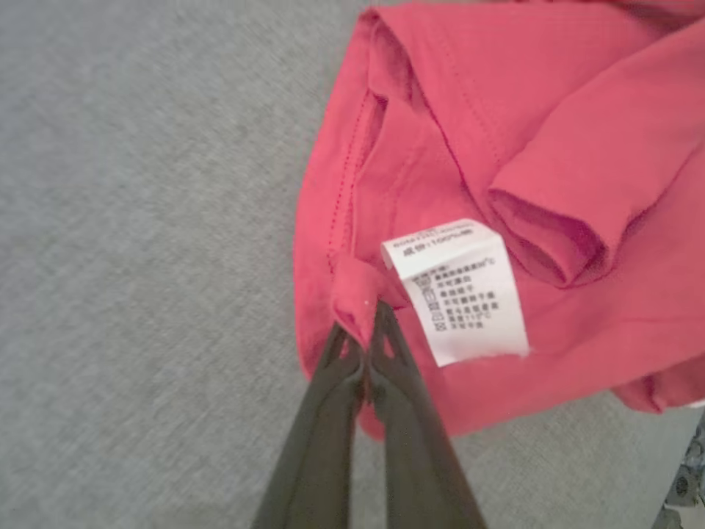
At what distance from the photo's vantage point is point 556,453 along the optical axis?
145 mm

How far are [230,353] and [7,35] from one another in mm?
122

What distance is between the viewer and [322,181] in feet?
0.389

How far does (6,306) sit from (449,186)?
136 mm

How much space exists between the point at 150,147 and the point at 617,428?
229 mm

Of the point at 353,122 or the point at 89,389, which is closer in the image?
the point at 89,389

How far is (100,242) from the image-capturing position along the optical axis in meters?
0.106

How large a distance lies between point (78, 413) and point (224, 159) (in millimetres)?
85

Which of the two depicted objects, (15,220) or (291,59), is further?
(291,59)

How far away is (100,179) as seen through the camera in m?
0.109

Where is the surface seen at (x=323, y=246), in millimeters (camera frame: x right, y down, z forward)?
(-9, -6, 114)

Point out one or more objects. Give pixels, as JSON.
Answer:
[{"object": "white care label", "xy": [461, 293]}]

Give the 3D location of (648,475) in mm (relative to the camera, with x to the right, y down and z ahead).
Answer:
(158, 113, 174)

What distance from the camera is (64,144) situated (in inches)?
4.26

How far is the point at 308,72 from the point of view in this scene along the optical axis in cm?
13.3

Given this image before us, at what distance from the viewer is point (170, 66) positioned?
4.74 inches

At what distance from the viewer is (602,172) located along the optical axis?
0.366 ft
